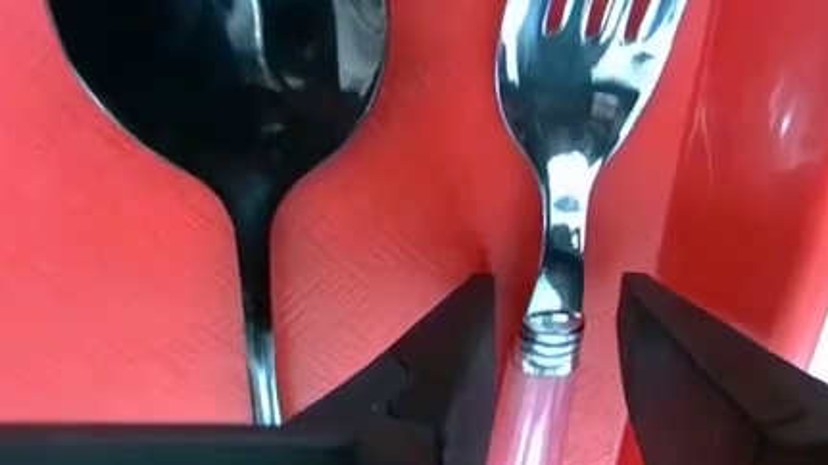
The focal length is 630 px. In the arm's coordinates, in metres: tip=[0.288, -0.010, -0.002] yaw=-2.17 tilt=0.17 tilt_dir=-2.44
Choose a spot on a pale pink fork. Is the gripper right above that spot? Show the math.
Pale pink fork: pixel (548, 231)
Spot straight below the gripper: (557, 302)
Offset right in the image: about -0.003 m
Offset up in the image: about 0.015 m
Image right, in the arm's axes = (cos(yaw), sin(yaw)) = (cos(-2.17), sin(-2.17)) = (-0.564, -0.826)
Image up, in the arm's axes = (-sin(yaw), cos(yaw)) = (0.826, -0.564)
Move = offset right * image right + offset up * image up = -0.003 * (-0.564, -0.826) + 0.015 * (0.826, -0.564) = (0.014, -0.006) m
Target = tip + move = (0.288, -0.010) + (0.014, -0.006) = (0.302, -0.016) m
Distance to move = sqrt(0.014^2 + (-0.006)^2) = 0.015 m
Lined up (within 0.02 m)? 0.015 < 0.02, so yes
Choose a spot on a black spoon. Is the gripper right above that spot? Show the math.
Black spoon: pixel (216, 20)
Spot straight below the gripper: (557, 302)
Offset right in the image: about -0.048 m
Offset up in the image: about 0.049 m
Image right, in the arm's axes = (cos(yaw), sin(yaw)) = (cos(-2.17), sin(-2.17)) = (-0.564, -0.826)
Image up, in the arm's axes = (-sin(yaw), cos(yaw)) = (0.826, -0.564)
Move = offset right * image right + offset up * image up = -0.048 * (-0.564, -0.826) + 0.049 * (0.826, -0.564) = (0.068, 0.012) m
Target = tip + move = (0.288, -0.010) + (0.068, 0.012) = (0.356, 0.002) m
Distance to move = sqrt(0.068^2 + 0.012^2) = 0.069 m
Lined up (within 0.02 m)? 0.069 >= 0.02, so no
